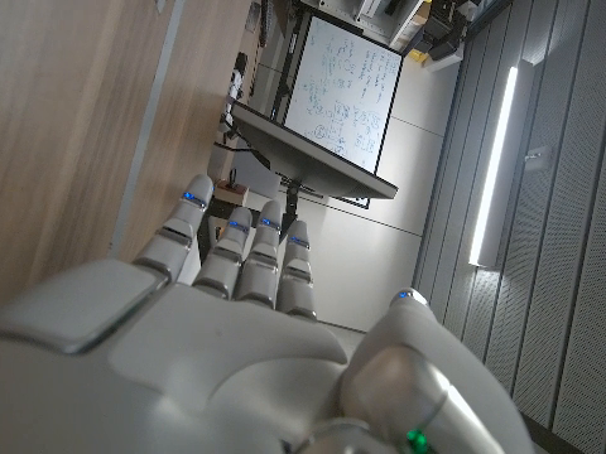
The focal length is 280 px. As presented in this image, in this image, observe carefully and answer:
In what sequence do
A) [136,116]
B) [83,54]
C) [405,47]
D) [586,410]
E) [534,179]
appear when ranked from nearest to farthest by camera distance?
1. [83,54]
2. [136,116]
3. [586,410]
4. [534,179]
5. [405,47]

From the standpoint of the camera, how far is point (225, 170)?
1.005 meters

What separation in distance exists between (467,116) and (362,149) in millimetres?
936

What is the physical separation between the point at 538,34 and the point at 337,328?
7.687 ft

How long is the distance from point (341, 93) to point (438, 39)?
2.796ft

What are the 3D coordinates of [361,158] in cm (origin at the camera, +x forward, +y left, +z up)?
(215.2, -45.6, 48.7)

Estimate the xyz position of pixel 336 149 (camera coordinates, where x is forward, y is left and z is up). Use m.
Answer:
(2.127, -0.258, 0.542)

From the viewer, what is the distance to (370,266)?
2350mm

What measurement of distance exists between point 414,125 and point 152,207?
2587 millimetres

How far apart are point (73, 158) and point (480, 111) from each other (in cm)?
260.9

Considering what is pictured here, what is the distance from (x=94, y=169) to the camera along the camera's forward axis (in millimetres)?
196

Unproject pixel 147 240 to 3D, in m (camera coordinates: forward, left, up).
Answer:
(0.315, 0.172, -0.014)

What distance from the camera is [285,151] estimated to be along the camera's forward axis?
59.9 cm

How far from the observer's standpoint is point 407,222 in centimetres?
241.7

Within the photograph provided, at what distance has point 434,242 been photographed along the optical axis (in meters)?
2.251

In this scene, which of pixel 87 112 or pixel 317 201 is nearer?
pixel 87 112

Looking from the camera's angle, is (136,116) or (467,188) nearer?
(136,116)

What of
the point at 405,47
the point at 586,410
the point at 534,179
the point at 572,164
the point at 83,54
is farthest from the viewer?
the point at 405,47

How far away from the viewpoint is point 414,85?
8.181 feet

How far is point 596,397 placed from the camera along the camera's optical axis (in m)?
1.045

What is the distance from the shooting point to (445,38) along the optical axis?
2.122 metres

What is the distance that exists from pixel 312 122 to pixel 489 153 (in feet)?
4.176

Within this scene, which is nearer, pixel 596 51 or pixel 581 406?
pixel 581 406
